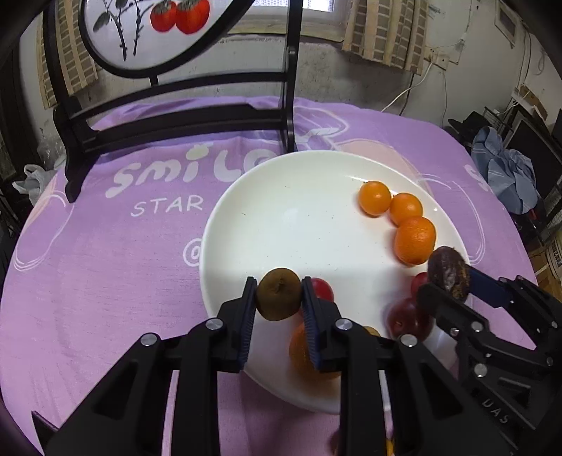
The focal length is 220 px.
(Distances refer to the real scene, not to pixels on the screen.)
Report the point-to-point distance between the spot at (403, 101) and the spot at (424, 225). Tell me briefly.
The distance is about 0.961 m.
Which is further off, the spot at (269, 404) or the spot at (424, 225)? Tell me briefly.
The spot at (424, 225) is further.
Report the depth value at the spot at (409, 211). Tell me briefly.
0.187 m or so.
